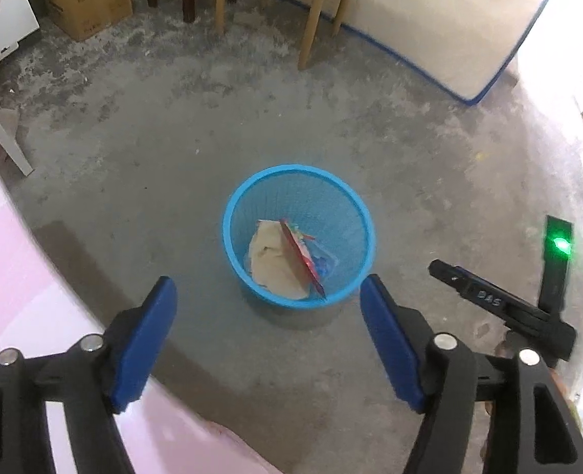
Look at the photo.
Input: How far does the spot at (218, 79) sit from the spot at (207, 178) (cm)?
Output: 37.1
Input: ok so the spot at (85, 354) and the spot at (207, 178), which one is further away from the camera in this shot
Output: spot at (207, 178)
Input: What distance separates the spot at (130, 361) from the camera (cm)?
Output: 7.3
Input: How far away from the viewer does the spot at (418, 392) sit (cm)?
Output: 6.8
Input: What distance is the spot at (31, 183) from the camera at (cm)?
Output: 64.2
